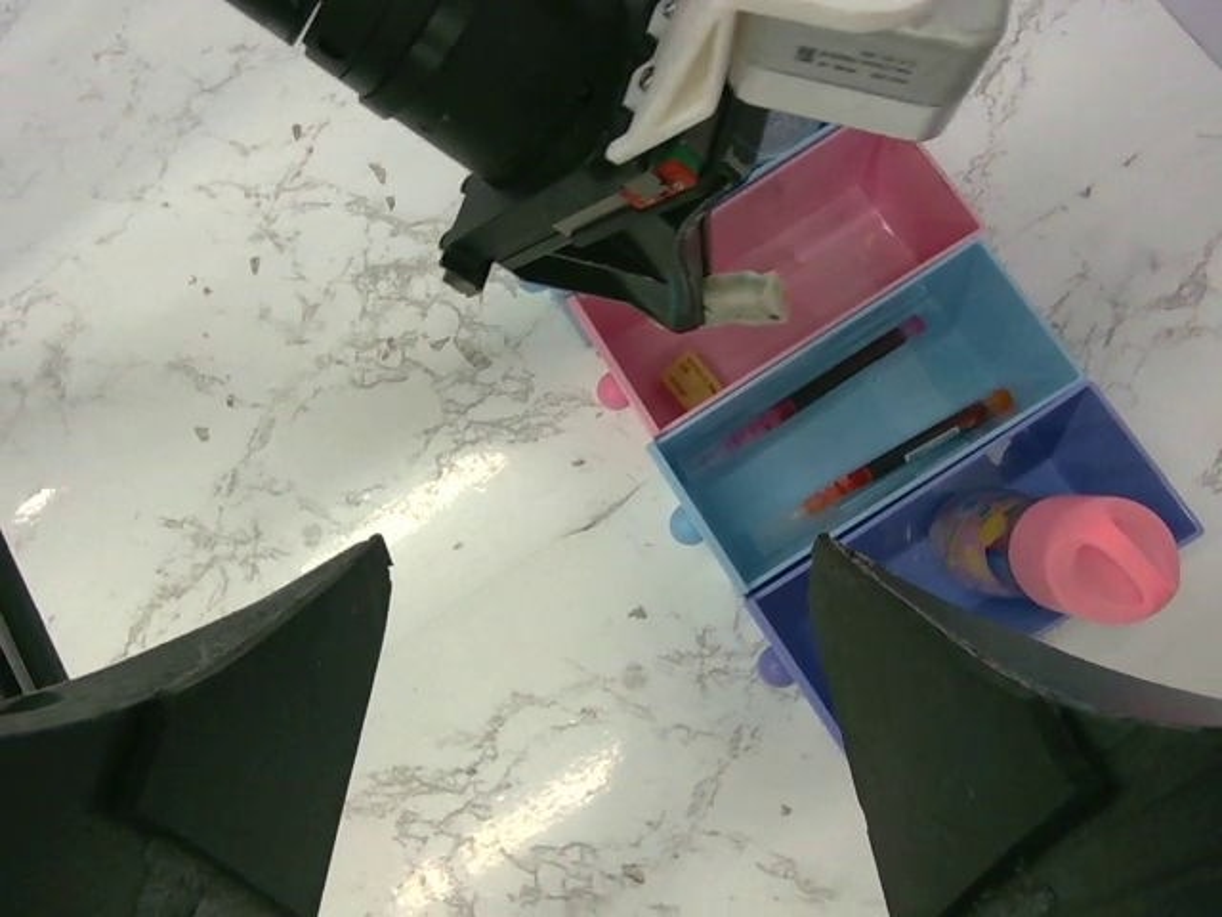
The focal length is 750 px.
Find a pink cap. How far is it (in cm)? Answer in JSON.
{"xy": [1096, 558], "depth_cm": 23.6}
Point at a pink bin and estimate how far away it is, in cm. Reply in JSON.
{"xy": [860, 211], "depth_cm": 39.0}
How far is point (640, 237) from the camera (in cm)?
22.9
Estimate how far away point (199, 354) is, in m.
0.44
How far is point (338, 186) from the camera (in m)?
0.44
